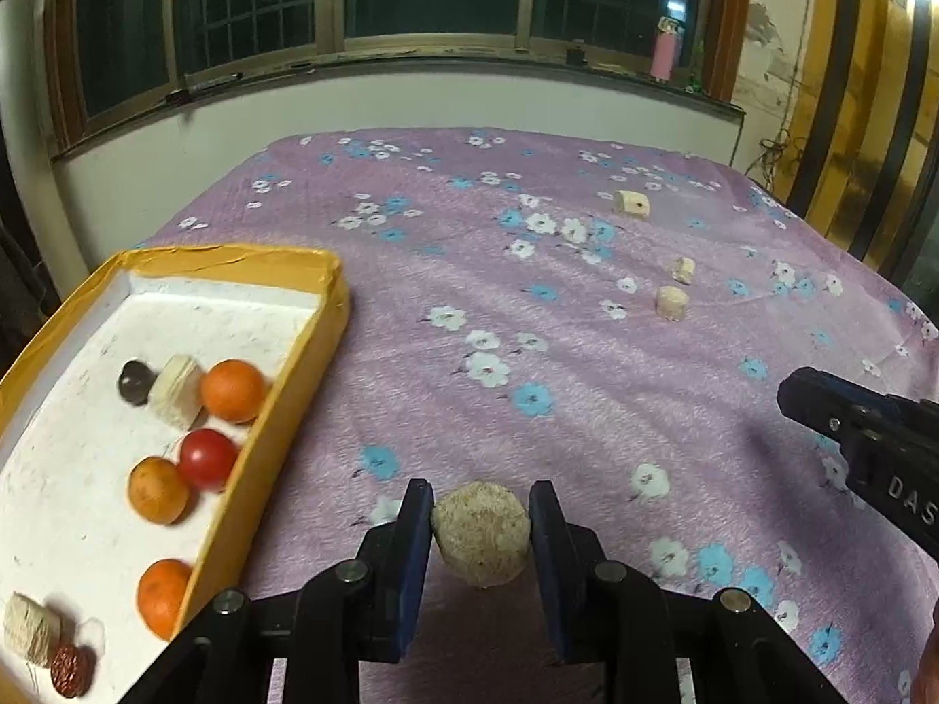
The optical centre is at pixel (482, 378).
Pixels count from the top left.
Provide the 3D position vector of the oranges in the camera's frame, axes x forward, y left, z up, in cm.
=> (16.9, 11.4, -0.3)
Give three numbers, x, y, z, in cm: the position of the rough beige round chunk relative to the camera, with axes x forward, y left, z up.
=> (10.2, 0.0, -4.1)
